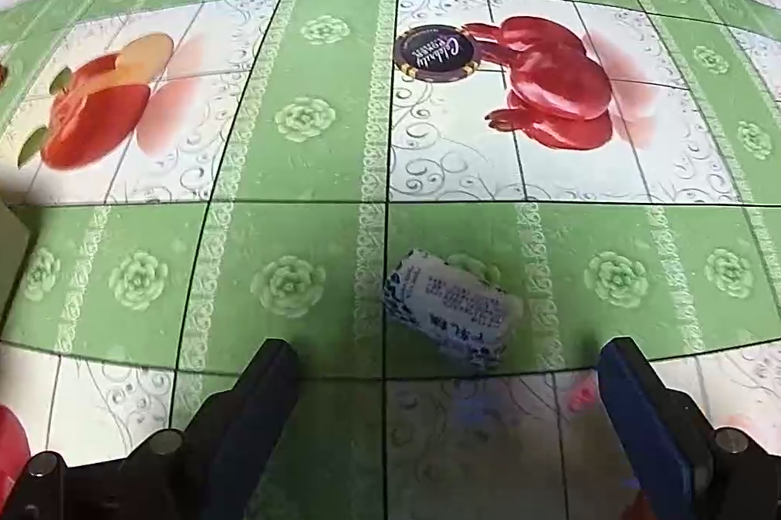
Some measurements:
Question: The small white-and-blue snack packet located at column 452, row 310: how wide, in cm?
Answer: about 2.1 cm

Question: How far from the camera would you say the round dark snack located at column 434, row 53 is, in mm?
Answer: about 194 mm

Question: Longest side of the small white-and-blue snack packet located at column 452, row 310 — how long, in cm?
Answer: about 3.3 cm

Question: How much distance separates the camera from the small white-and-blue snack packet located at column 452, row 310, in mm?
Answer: about 112 mm

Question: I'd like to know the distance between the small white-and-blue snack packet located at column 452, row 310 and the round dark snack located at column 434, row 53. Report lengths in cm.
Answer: about 12.3 cm

